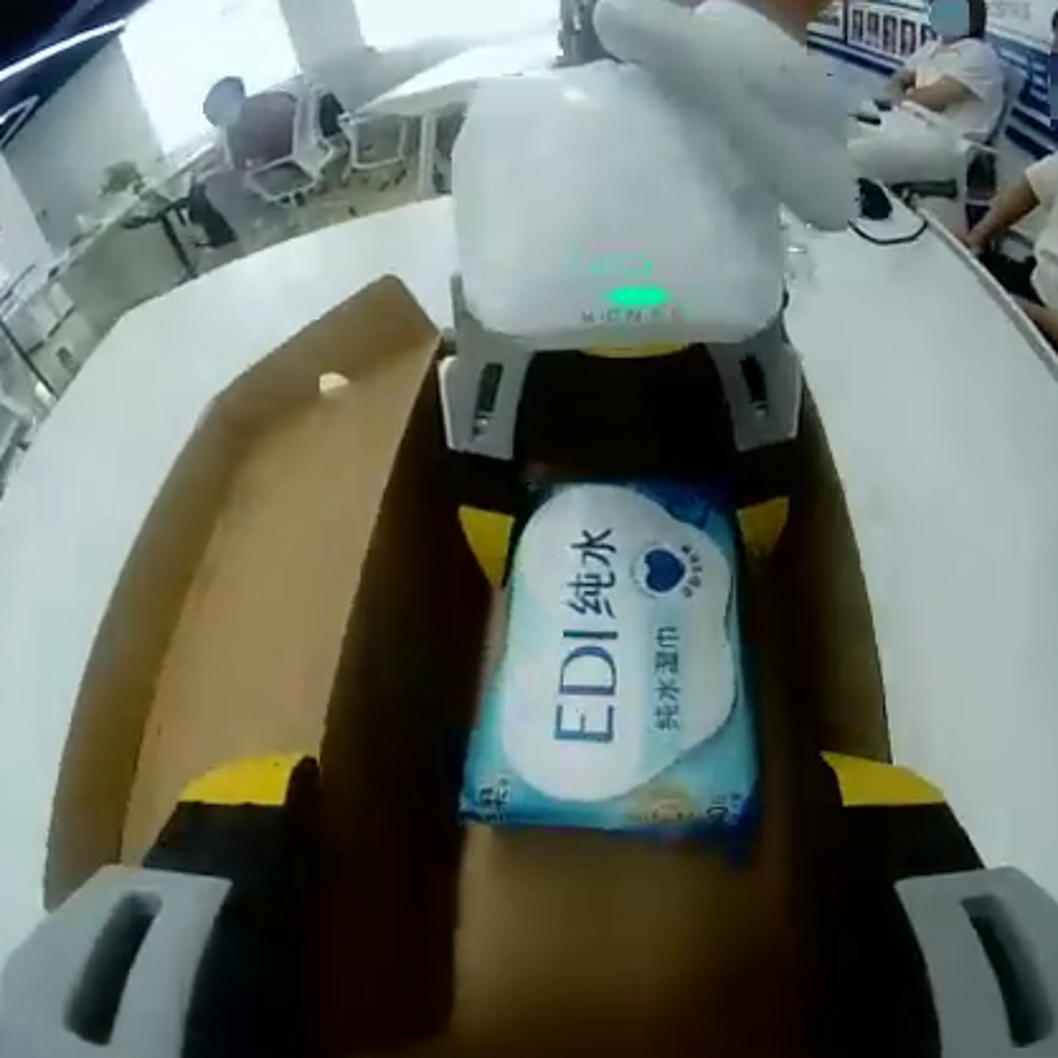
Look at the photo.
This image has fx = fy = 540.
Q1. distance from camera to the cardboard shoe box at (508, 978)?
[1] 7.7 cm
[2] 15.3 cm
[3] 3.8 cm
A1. [2] 15.3 cm

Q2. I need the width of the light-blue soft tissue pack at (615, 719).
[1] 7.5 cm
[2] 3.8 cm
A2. [1] 7.5 cm

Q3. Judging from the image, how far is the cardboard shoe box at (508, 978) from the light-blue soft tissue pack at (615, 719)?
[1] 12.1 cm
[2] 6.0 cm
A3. [1] 12.1 cm

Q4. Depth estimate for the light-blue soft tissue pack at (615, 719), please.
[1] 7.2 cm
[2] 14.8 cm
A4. [2] 14.8 cm

